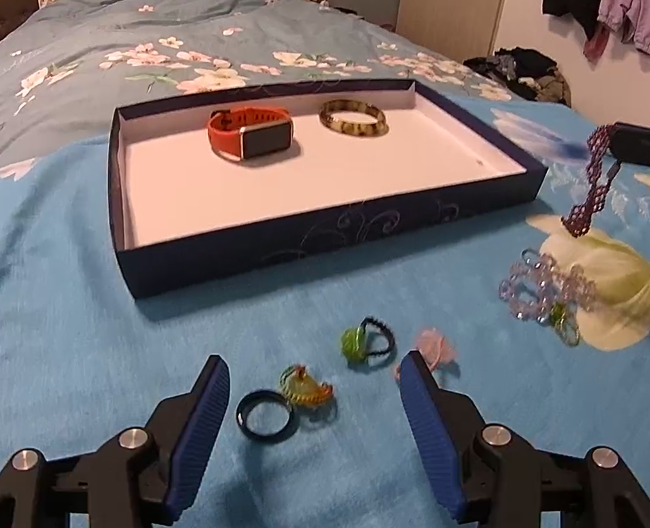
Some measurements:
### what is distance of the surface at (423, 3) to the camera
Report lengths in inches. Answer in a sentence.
I'd estimate 81.2 in.

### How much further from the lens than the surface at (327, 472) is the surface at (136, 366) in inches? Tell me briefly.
About 0.8 in further away.

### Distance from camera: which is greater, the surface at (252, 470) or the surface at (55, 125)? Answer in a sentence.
The surface at (55, 125), it's more distant.

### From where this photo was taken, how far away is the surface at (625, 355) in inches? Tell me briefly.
Around 7.0 in.

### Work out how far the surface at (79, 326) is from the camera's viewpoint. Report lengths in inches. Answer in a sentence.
I'd estimate 6.2 in.

